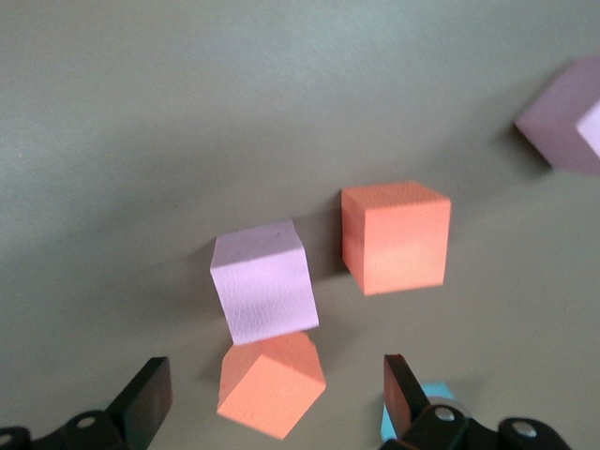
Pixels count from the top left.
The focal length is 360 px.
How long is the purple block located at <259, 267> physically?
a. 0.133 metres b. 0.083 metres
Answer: b
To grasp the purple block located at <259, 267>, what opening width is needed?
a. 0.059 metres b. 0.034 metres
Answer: a
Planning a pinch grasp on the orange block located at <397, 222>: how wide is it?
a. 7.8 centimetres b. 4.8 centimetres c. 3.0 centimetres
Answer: a
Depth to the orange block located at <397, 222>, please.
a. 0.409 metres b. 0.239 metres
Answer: b
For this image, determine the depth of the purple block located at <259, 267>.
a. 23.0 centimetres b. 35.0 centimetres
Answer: a
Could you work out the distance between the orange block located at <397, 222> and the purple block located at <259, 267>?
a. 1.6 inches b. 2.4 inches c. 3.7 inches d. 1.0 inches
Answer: c
